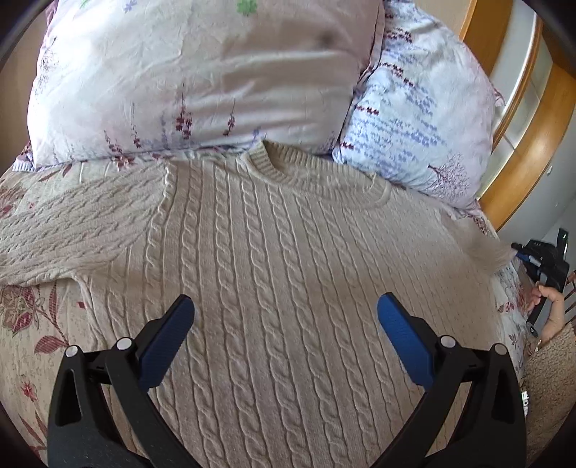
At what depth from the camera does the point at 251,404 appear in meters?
0.109

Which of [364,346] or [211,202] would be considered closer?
[364,346]

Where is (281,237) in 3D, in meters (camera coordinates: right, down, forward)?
(-0.005, 0.003, 0.206)

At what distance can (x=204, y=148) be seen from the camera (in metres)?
0.270

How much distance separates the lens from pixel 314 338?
15.1 centimetres

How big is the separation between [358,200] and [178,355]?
267mm

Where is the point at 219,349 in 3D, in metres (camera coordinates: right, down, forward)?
(-0.045, 0.077, 0.129)

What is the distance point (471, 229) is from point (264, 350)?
0.479 m

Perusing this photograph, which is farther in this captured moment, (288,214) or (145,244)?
(288,214)

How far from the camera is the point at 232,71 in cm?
18.4

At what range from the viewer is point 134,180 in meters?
0.195

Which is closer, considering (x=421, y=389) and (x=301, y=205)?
(x=421, y=389)

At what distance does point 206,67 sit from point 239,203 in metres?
0.154

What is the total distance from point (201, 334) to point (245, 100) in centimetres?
23.7

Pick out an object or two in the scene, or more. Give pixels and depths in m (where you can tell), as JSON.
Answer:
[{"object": "wooden headboard", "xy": [529, 144]}, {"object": "floral bedspread", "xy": [32, 324]}, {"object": "pink floral pillow", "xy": [201, 72], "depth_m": 0.172}, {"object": "cream cable-knit sweater", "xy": [273, 252]}, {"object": "blue-printed pillow", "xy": [417, 122], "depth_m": 0.275}]

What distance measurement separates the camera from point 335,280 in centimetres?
19.1

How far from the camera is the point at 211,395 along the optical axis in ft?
0.349

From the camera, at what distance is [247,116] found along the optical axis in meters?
0.236
